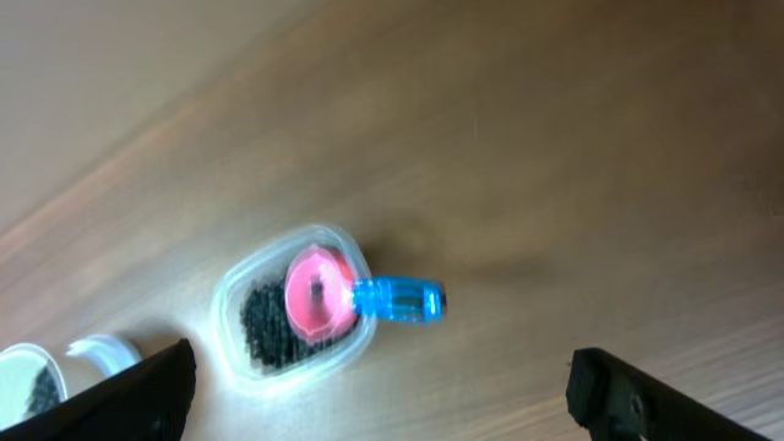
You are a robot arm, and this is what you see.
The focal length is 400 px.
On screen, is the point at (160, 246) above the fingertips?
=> Yes.
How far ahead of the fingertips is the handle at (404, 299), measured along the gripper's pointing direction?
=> 18.3 centimeters in the pointing direction.
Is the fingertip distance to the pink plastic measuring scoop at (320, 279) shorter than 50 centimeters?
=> yes
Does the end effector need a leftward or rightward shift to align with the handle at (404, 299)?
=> I'm going with right.
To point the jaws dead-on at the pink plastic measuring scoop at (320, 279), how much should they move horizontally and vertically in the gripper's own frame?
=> Go 6.3 centimeters to the left and 12.8 centimeters down.
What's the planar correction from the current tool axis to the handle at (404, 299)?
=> Aligning the claw with the handle at (404, 299) in the gripper's frame takes 1.2 centimeters to the right and 11.3 centimeters down.
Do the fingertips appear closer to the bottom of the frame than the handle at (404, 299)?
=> Yes.
